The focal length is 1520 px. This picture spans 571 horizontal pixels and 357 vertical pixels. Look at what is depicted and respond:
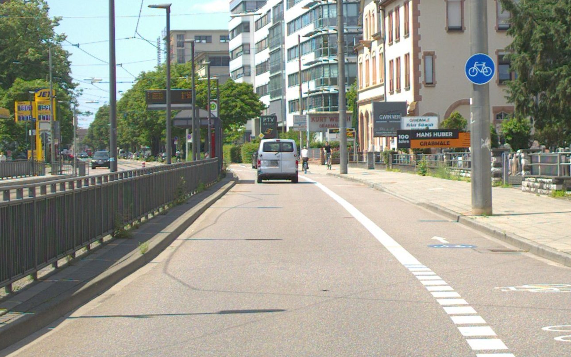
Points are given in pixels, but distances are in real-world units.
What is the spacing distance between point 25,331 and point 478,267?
831 centimetres

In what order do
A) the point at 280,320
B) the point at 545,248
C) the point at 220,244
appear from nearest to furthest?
the point at 280,320
the point at 545,248
the point at 220,244

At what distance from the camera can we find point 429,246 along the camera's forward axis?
22.8 metres

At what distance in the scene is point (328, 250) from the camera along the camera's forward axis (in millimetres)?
21959

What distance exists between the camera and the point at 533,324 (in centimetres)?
1211

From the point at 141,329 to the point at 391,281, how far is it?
4.41m

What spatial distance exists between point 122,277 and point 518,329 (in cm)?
554

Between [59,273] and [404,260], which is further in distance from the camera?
[404,260]

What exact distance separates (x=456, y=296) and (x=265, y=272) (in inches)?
155

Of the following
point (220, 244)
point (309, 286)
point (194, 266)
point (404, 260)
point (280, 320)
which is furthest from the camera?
point (220, 244)

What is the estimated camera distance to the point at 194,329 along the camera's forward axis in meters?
12.2

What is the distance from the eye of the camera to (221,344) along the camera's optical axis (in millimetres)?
11181

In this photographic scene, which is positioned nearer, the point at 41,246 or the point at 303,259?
the point at 41,246

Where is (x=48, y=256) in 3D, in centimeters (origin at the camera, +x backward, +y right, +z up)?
(-1511, -235, -77)

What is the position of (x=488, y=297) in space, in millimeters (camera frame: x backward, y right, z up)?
(-14227, 1902, -1107)

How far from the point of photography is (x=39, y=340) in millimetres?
11674

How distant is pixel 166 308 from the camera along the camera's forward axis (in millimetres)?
13772

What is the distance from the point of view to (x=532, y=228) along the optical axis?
25.4 meters

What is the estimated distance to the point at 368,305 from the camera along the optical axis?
13682 mm

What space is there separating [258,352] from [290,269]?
299 inches

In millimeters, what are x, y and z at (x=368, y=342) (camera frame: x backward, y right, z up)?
(-11244, 615, -1206)

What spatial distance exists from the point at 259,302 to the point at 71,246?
346 centimetres

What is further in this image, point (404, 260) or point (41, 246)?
point (404, 260)
